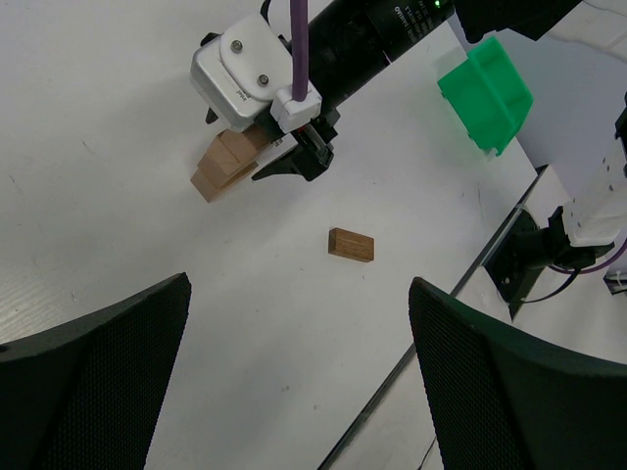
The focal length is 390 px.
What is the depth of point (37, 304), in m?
0.30
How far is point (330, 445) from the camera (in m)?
0.40
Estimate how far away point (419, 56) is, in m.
0.68
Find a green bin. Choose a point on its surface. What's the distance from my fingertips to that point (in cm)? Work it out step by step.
Where the fingertips would meet: pixel (296, 283), depth ~ 14.9 cm
Green bin: pixel (486, 92), depth ~ 64.0 cm
Forward = object depth - fingertip depth = 64.0 - 14.9 = 49.1 cm
Right of the fingertips ~ 29.9 cm
Down from the fingertips ~ -26.2 cm
Straight-line distance = sqrt(forward**2 + right**2 + down**2) = sqrt(49.1**2 + 29.9**2 + (-26.2)**2) = 63.2 cm
